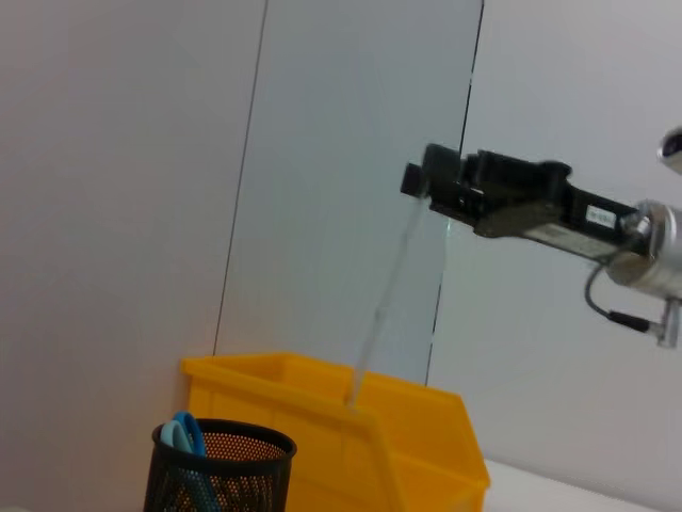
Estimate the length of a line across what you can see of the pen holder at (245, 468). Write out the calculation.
True span ~ 7.4 cm
Edges: (150, 465), (290, 465)
Apparent span = 290 - 150 = 140 px
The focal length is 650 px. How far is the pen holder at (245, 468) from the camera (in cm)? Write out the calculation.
Distance from the camera = focal length * true span / apparent span = 650 * 7.4 / 140 = 34.4 cm
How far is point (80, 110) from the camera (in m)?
0.428
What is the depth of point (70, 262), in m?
0.436
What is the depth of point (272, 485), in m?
0.346
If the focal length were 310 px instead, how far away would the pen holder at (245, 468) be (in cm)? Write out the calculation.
Distance from the camera = focal length * true span / apparent span = 310 * 7.4 / 140 = 16.4 cm
